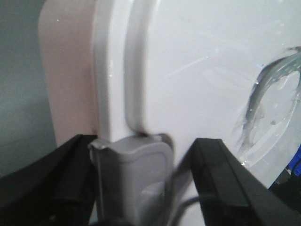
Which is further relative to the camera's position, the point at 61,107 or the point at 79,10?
the point at 61,107

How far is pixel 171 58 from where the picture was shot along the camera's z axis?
0.285 ft

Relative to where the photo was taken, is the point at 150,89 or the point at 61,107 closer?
the point at 150,89

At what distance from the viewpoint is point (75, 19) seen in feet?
0.278

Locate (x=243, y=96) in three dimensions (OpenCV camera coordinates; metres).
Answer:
(0.063, -0.004, 0.149)

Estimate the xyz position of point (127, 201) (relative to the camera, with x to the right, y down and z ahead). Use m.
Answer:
(-0.007, 0.040, 0.095)

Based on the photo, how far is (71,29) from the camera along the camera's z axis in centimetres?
8.6

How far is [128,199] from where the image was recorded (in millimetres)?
94

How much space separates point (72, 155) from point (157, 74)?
0.153ft

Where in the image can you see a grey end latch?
(134,175)

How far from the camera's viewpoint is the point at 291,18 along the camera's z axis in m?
0.144

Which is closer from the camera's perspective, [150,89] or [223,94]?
[150,89]

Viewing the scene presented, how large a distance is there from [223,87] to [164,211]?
0.231ft

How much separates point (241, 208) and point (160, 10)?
0.066m

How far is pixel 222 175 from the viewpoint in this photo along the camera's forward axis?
87 millimetres

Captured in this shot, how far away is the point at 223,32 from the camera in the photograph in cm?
10.4

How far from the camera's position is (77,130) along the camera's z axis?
0.109 meters
